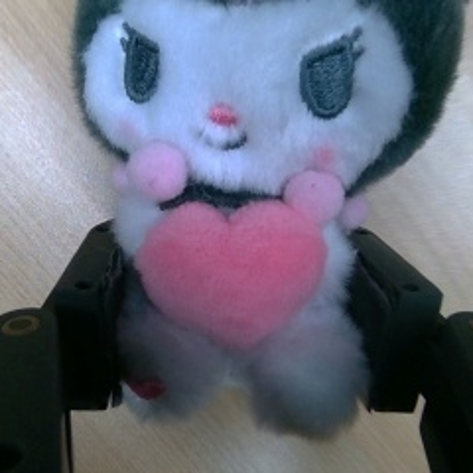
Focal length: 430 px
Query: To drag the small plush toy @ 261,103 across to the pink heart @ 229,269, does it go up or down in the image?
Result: Down.
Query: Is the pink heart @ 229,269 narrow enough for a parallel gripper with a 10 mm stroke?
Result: No.
